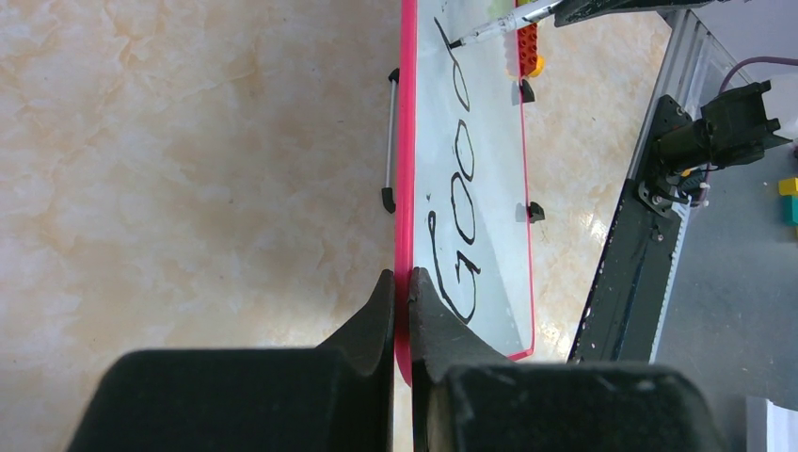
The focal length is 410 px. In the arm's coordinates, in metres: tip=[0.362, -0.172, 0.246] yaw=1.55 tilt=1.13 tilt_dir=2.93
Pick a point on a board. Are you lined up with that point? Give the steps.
Board: pixel (461, 160)
Going straight down, the gripper lands at: (307, 302)
Offset right in the picture ≈ 0.051 m
Offset up in the picture ≈ 0.070 m
Picture right, in the arm's axes = (cos(yaw), sin(yaw)) = (cos(1.55), sin(1.55)) = (0.021, 1.000)
Picture up, in the arm's axes = (-sin(yaw), cos(yaw)) = (-1.000, 0.021)
Move = offset right × picture right + offset up × picture up = 0.051 × (0.021, 1.000) + 0.070 × (-1.000, 0.021) = (-0.069, 0.052) m
Target = tip + move = (0.362, -0.172) + (-0.069, 0.052) = (0.293, -0.120) m
Distance to move = √((-0.069)² + 0.052²) = 0.086 m
Lined up (within 0.02 m)? 0.086 ≥ 0.02, so no
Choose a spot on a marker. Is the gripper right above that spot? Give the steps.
Marker: pixel (514, 24)
Going straight down, the gripper lands at: (307, 302)
Offset right in the picture ≈ 0.065 m
Offset up in the picture ≈ 0.136 m
Picture right, in the arm's axes = (cos(yaw), sin(yaw)) = (cos(1.55), sin(1.55)) = (0.021, 1.000)
Picture up, in the arm's axes = (-sin(yaw), cos(yaw)) = (-1.000, 0.021)
Move = offset right × picture right + offset up × picture up = 0.065 × (0.021, 1.000) + 0.136 × (-1.000, 0.021) = (-0.135, 0.068) m
Target = tip + move = (0.362, -0.172) + (-0.135, 0.068) = (0.227, -0.104) m
Distance to move = √((-0.135)² + 0.068²) = 0.151 m
Lined up (within 0.02 m)? 0.151 ≥ 0.02, so no
